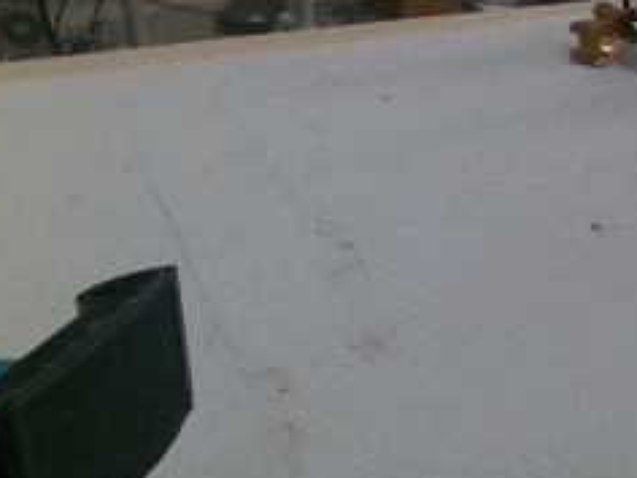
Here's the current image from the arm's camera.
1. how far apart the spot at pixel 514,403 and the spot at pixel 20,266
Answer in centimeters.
18.9cm
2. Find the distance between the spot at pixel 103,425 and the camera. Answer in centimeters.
7.0cm
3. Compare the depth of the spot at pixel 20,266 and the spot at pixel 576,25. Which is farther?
The spot at pixel 576,25
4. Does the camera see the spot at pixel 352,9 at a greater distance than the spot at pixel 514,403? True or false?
True
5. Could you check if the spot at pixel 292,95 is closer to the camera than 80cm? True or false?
True
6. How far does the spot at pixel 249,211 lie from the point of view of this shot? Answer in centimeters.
26.7cm
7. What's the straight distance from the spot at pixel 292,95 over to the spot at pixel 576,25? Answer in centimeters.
22.4cm
